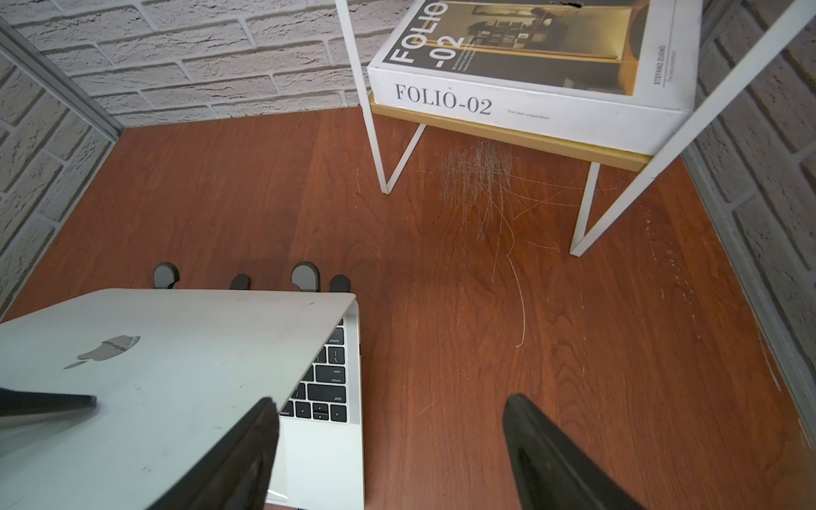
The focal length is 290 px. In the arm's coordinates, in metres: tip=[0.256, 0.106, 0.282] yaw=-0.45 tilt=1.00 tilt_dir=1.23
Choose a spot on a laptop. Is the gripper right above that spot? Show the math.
Laptop: at (177, 358)
Going straight down, the gripper lands at: (436, 425)
Offset right in the picture ≈ -0.149 m
Offset up in the picture ≈ 0.030 m
Picture right, in the arm's axes = (cos(yaw), sin(yaw)) = (cos(-0.45), sin(-0.45)) = (0.900, -0.435)
Picture up, in the arm's axes = (-sin(yaw), cos(yaw)) = (0.435, 0.900)
Move = offset right × picture right + offset up × picture up = -0.149 × (0.900, -0.435) + 0.030 × (0.435, 0.900) = (-0.121, 0.092) m
Target = tip + move = (0.256, 0.106) + (-0.121, 0.092) = (0.135, 0.198) m
Length of the move = √((-0.121)² + 0.092²) = 0.152 m
Lined up (within 0.02 m)? 0.152 ≥ 0.02, so no
